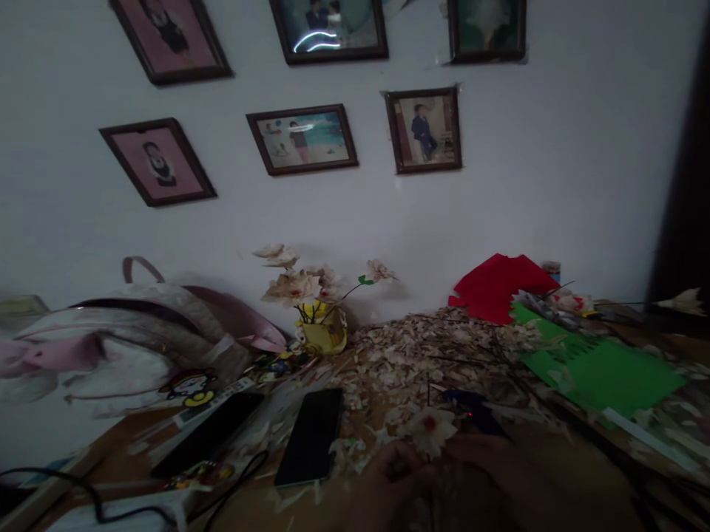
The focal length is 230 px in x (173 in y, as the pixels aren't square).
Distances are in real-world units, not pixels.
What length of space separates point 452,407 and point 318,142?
27.82 inches

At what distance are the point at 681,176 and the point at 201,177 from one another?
1.160 metres

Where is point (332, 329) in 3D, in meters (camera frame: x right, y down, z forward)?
(-0.046, 0.202, 0.581)

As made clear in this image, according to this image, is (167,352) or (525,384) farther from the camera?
(167,352)

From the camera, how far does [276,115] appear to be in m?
0.516

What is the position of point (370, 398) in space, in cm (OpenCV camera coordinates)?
(3.3, 32.0, 42.6)

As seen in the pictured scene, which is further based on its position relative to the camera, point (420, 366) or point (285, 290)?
point (420, 366)

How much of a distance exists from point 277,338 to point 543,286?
30.20 inches

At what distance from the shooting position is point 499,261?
1.874 feet

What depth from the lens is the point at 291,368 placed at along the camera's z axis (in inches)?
22.38

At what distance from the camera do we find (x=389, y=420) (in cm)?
37.2

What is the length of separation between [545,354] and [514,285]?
0.257m

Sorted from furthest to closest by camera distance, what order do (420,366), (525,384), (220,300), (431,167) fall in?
(220,300) > (431,167) > (420,366) > (525,384)

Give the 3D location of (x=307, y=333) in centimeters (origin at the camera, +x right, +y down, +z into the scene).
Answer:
(-10.4, 21.1, 58.6)

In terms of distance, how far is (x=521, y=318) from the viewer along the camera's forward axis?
0.516 m

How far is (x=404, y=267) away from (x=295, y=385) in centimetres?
42.2

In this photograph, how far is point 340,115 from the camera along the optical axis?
19.56 inches

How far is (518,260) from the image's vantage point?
56.1cm

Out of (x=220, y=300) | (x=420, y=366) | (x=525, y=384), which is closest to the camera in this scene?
(x=525, y=384)

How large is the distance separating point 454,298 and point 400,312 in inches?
6.51

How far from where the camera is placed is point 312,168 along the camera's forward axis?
549mm

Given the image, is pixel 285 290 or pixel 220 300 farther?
pixel 220 300

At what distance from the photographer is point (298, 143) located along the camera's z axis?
1.744ft
